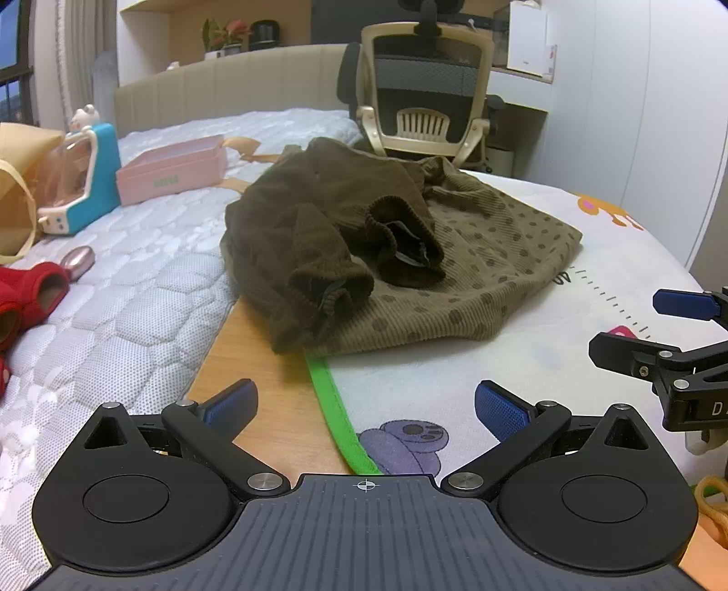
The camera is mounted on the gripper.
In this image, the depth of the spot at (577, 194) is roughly 0.490 m.
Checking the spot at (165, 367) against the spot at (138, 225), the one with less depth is the spot at (165, 367).
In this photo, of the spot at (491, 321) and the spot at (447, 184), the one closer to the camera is the spot at (491, 321).
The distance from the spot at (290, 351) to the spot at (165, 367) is 0.103 m.
